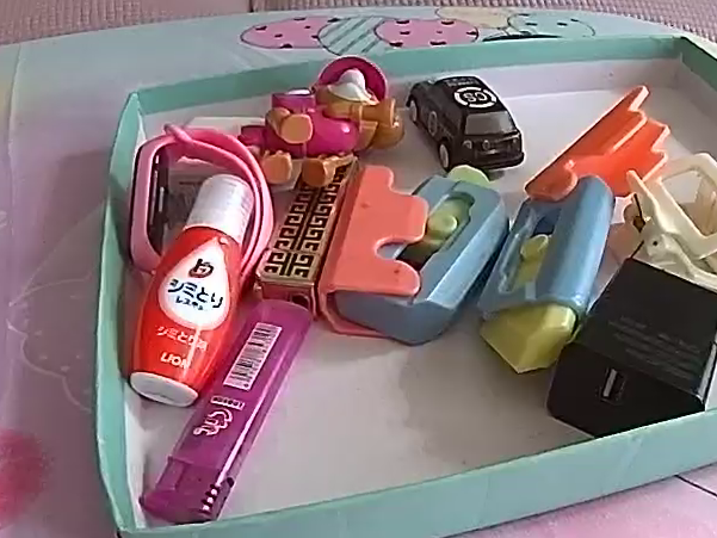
- Would turning the camera left reduce the error in centring the orange clip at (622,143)?
= no
- If the orange clip were pushed sideways toward the image's middle, would it go left or right?
= left
